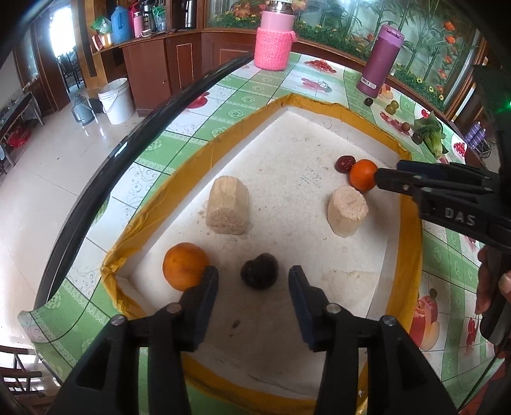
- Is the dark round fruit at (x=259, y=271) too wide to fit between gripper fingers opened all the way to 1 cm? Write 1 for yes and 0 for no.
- 1
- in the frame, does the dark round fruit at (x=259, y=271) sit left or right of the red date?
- left
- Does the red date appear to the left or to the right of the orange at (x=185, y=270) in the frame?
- right
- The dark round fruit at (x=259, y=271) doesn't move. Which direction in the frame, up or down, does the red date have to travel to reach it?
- down
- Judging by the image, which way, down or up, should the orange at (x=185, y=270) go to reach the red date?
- up
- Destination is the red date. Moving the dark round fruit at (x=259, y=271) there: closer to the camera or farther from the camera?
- farther
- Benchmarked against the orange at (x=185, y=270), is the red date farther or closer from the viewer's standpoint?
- farther
